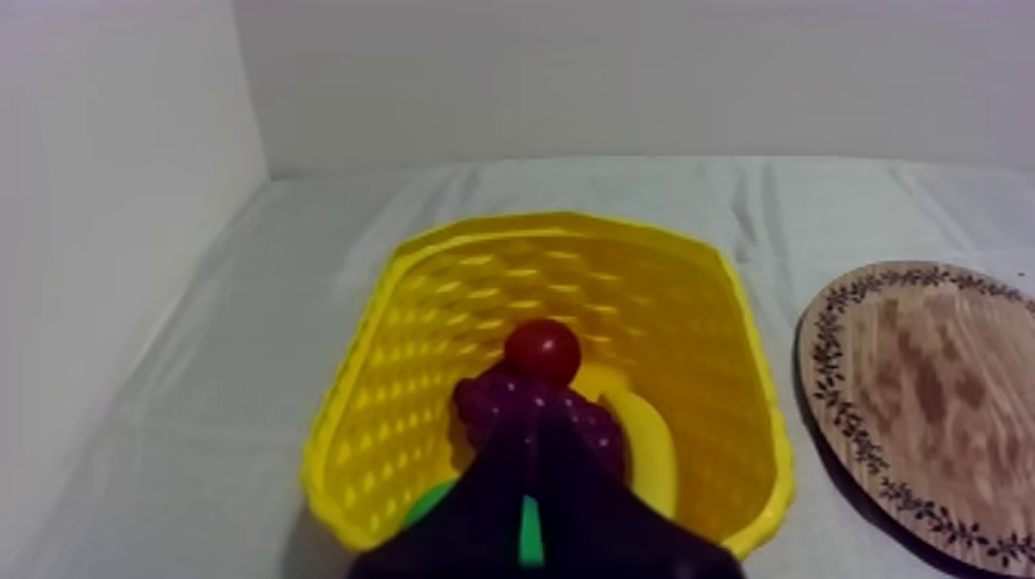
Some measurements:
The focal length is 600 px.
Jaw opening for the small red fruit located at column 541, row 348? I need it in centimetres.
about 4.5 centimetres
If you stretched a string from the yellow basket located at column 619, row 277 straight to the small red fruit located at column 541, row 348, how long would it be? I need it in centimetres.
about 6.7 centimetres
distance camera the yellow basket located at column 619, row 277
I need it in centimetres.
about 36.9 centimetres
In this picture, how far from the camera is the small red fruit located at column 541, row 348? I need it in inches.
about 14.0 inches
